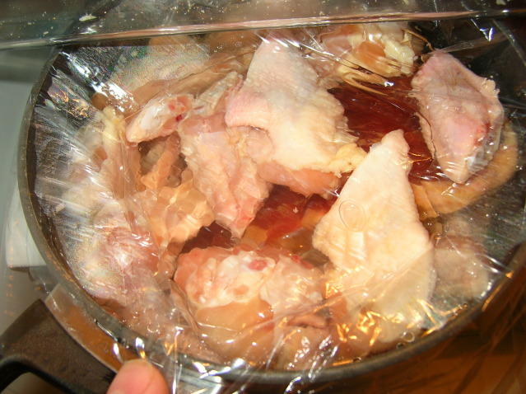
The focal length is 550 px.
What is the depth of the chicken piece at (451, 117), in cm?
30.1
